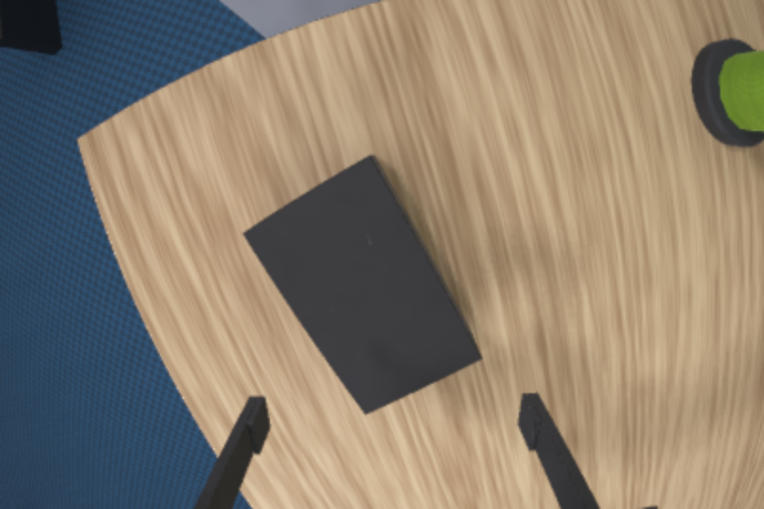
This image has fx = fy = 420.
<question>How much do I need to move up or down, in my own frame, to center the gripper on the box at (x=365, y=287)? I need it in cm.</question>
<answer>up by 0.6</answer>
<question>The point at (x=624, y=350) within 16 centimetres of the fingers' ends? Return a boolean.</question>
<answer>false</answer>
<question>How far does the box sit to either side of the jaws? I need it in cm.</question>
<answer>left by 1.5</answer>
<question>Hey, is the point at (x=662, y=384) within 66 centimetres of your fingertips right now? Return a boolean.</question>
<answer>true</answer>
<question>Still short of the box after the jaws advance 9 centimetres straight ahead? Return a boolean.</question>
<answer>true</answer>
